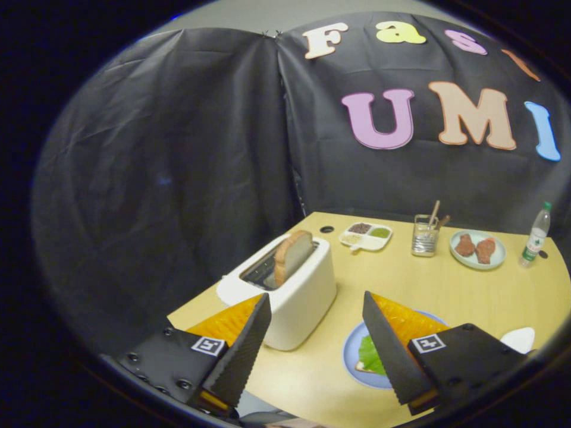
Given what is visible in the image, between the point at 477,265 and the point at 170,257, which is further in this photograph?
the point at 170,257

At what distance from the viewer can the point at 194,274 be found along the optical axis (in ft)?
2.209

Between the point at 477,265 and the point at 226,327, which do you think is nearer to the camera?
the point at 226,327

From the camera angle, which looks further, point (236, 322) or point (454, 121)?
point (454, 121)

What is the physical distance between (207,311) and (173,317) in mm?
136

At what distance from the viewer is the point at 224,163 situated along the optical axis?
0.724 meters

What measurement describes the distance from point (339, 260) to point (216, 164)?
0.596 meters

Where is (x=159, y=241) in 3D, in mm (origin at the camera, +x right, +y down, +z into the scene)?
(-457, 101, 586)

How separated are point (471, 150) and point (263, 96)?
95.3 centimetres

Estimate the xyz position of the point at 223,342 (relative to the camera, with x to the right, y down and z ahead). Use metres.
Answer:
(-0.032, 0.065, 0.067)

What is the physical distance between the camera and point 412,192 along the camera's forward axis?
28.05 inches

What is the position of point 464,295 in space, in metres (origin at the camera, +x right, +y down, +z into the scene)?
(0.407, 0.221, 0.270)

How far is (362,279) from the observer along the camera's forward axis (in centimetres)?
45.2

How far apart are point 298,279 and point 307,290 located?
35 millimetres

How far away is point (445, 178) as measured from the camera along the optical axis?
58.6 cm

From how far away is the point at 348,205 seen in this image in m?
0.949

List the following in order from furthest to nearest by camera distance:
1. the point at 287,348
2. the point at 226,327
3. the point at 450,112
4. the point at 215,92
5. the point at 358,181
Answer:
the point at 358,181, the point at 215,92, the point at 450,112, the point at 287,348, the point at 226,327

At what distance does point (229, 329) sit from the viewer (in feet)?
0.283

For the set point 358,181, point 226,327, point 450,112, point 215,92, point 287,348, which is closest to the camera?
point 226,327

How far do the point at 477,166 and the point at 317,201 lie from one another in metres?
0.808

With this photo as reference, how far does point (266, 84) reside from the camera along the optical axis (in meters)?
0.759

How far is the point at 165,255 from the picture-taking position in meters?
0.602

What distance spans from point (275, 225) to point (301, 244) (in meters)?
0.604
